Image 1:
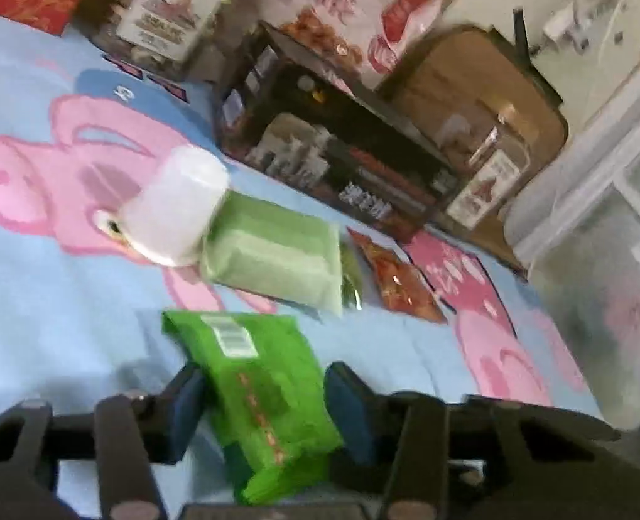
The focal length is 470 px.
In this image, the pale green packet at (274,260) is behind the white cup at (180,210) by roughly three centimetres.
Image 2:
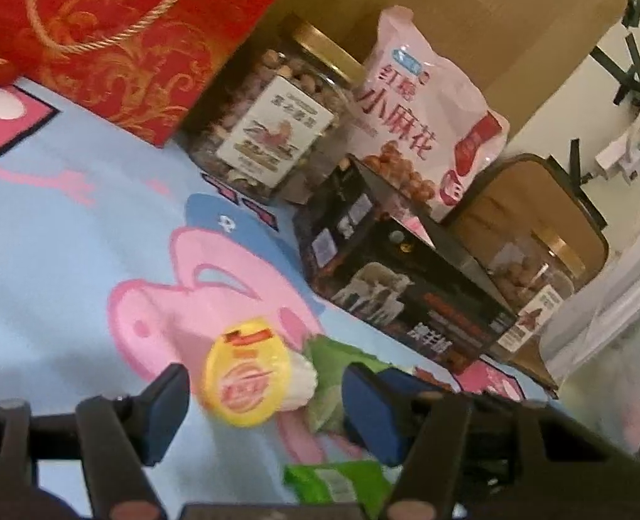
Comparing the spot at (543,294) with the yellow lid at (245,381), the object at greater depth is the spot at (543,294).
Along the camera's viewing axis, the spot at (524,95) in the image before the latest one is sixty-two centimetres out.
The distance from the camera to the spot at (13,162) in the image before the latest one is seventeen centimetres.
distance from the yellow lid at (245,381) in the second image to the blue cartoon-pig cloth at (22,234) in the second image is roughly twelve centimetres
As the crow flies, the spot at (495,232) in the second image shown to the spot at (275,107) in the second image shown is forty-one centimetres.
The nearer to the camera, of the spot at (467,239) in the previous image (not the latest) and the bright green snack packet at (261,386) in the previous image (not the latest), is the bright green snack packet at (261,386) in the previous image (not the latest).
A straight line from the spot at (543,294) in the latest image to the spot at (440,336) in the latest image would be twenty centimetres long.
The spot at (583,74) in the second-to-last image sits sixty-five centimetres from the camera.
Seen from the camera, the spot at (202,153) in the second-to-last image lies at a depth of twenty centimetres.
